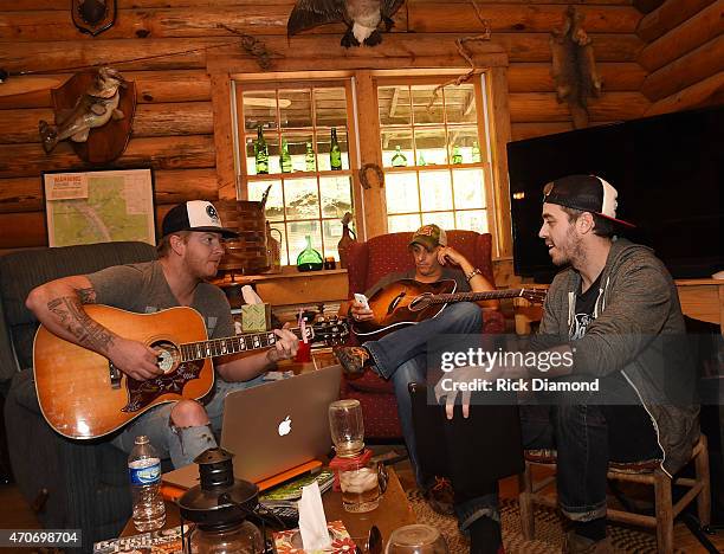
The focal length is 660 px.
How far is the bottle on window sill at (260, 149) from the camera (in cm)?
465.2
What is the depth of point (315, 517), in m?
1.382
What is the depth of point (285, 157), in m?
4.727
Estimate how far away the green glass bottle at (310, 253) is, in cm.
457.0
